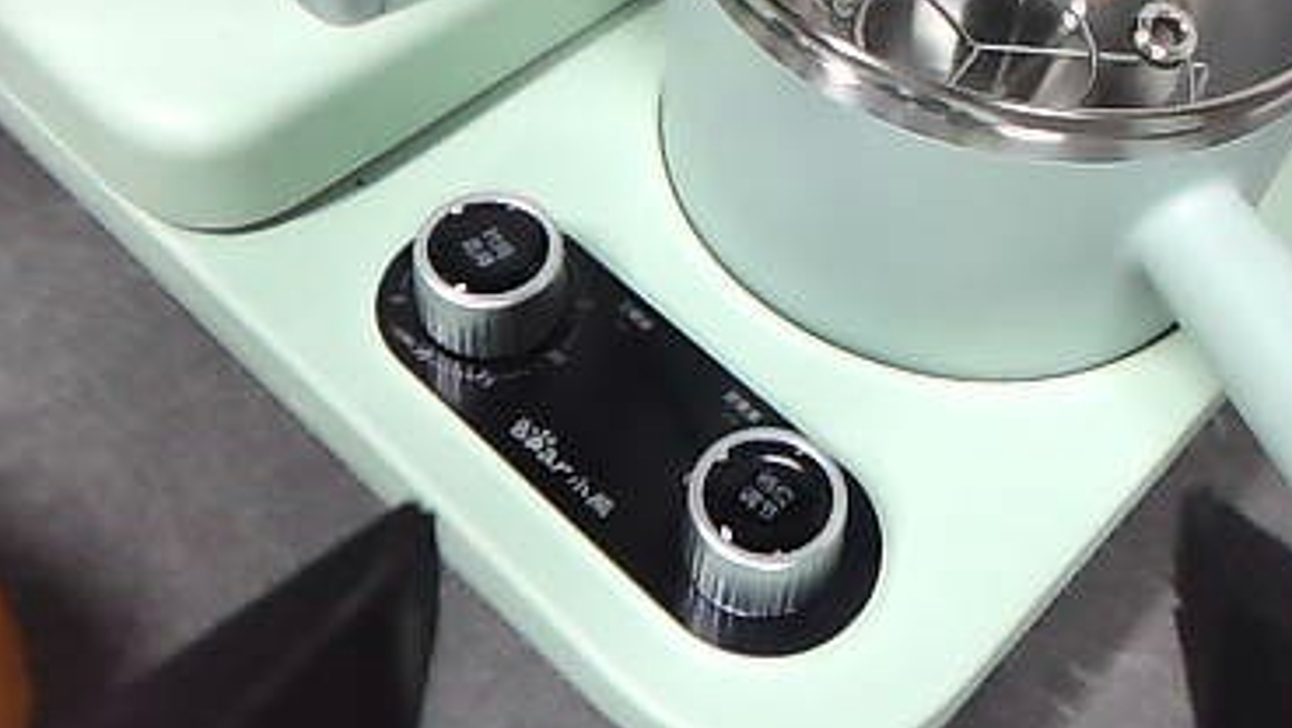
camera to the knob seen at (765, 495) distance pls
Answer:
I'd say 12.5 in.
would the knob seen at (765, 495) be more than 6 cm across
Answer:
No.
